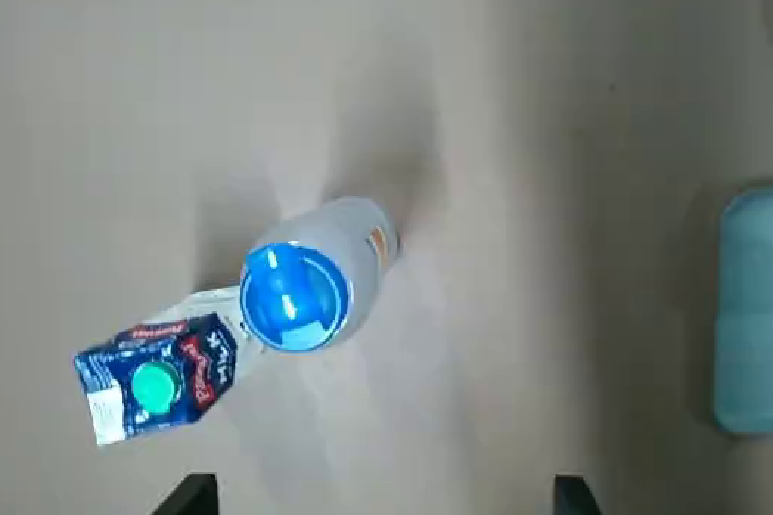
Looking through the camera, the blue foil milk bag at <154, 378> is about 41.0 cm away.
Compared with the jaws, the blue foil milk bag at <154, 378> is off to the left.
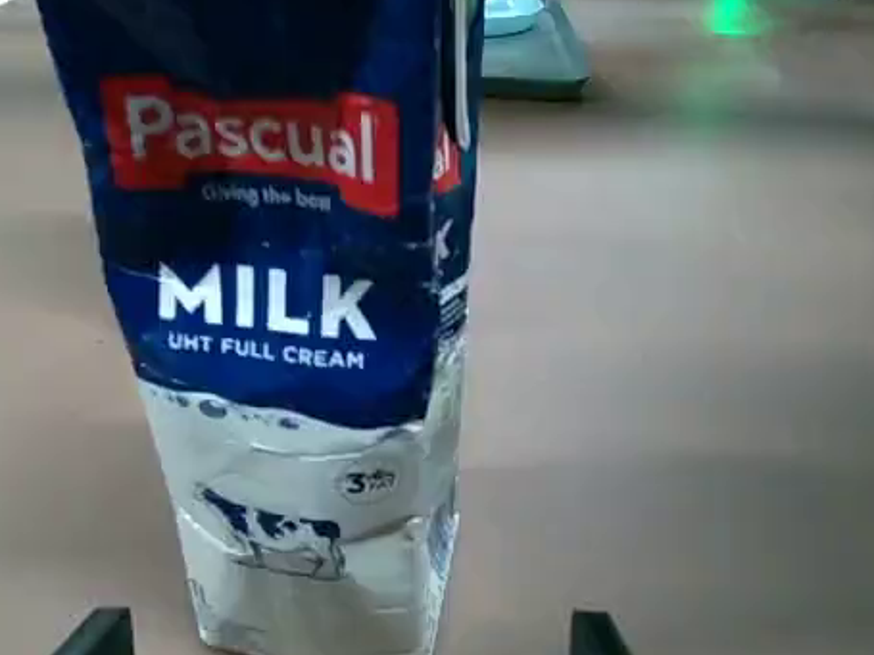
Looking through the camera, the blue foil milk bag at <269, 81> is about 12.1 cm away.
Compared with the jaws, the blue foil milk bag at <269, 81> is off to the left.
